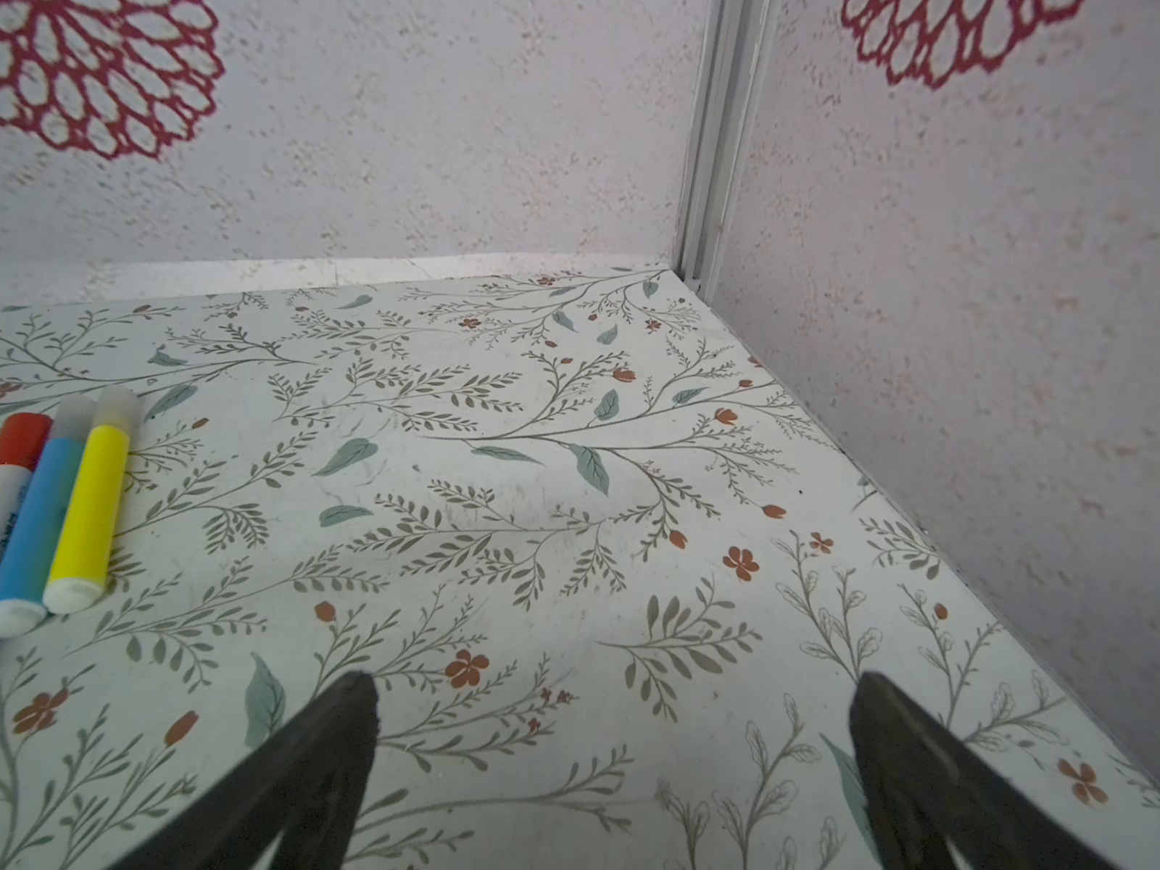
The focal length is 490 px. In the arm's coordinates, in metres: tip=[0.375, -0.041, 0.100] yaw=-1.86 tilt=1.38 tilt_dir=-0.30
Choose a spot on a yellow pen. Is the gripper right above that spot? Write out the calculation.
Yellow pen: at (86, 512)
Going straight down, the gripper lands at: (595, 844)
Error right in the picture ~ -0.219 m
Error up in the picture ~ 0.100 m
Picture right, in the arm's axes = (cos(yaw), sin(yaw)) = (cos(-1.86), sin(-1.86)) = (-0.285, -0.958)
Picture up, in the arm's axes = (-sin(yaw), cos(yaw)) = (0.958, -0.285)
Move = error right * picture right + error up * picture up = -0.219 * (-0.285, -0.958) + 0.100 * (0.958, -0.285) = (0.158, 0.181) m
New position = tip + move = (0.375, -0.041) + (0.158, 0.181) = (0.533, 0.140) m
Distance to move = sqrt(0.158**2 + 0.181**2) = 0.240 m
Lined up (within 0.02 m)? 0.240 >= 0.02, so no
